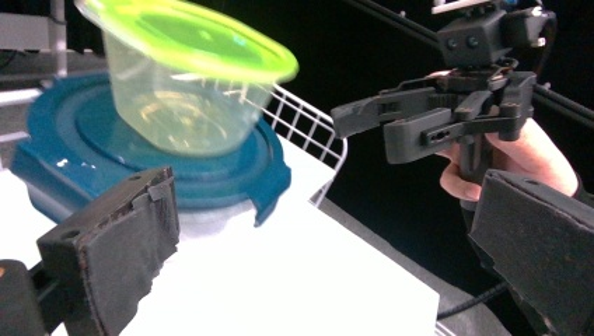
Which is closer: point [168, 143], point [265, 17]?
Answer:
point [168, 143]
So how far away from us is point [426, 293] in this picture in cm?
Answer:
55.3 cm
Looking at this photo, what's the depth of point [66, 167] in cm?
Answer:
13.9 cm
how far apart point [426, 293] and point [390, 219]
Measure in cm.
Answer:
80.8 cm
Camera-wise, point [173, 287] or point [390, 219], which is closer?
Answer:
point [173, 287]
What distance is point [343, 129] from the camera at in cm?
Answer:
25.0 cm
